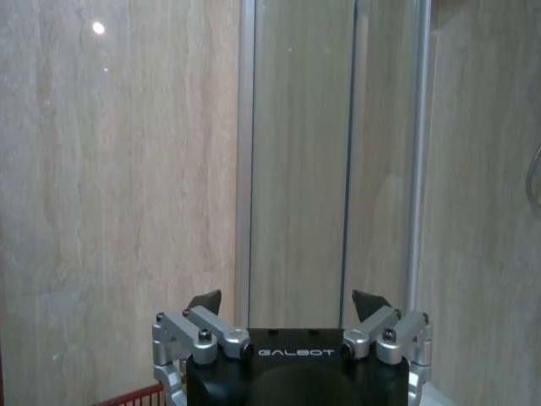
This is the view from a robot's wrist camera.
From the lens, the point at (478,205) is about 1.016 m away.
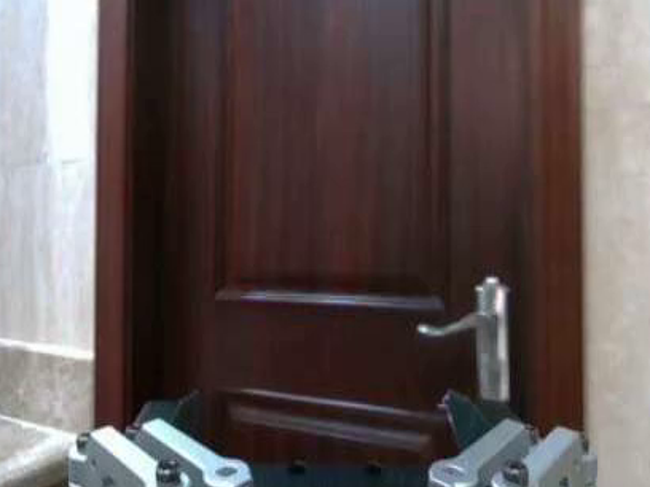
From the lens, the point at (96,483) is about 0.138 m away.
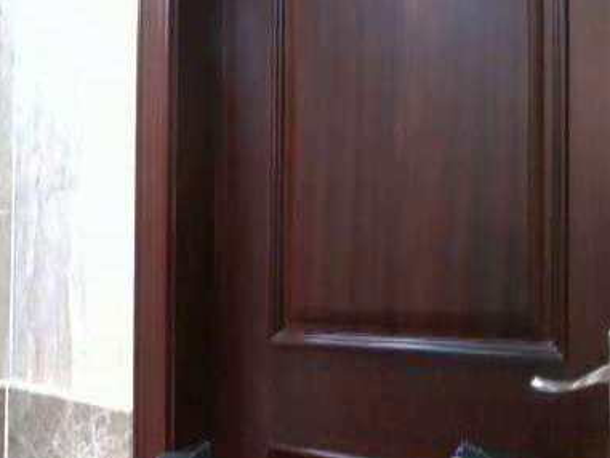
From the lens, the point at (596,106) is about 0.642 m away.
